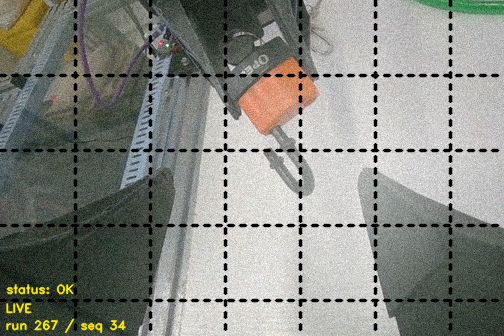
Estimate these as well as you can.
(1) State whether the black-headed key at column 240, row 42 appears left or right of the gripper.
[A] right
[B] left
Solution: [B]
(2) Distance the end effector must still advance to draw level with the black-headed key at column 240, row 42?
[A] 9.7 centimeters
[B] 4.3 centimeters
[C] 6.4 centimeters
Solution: [A]
